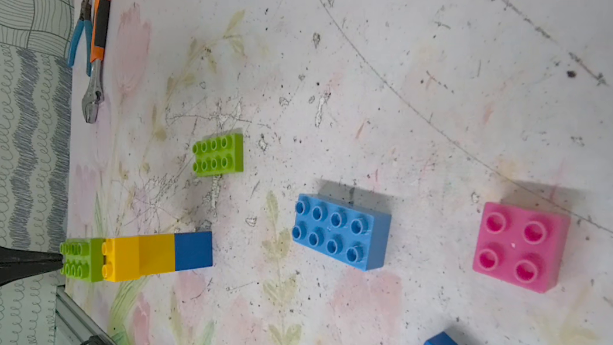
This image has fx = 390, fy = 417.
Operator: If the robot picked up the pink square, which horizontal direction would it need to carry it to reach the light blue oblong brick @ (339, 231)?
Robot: left
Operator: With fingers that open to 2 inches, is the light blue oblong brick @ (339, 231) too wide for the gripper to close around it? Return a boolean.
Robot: false
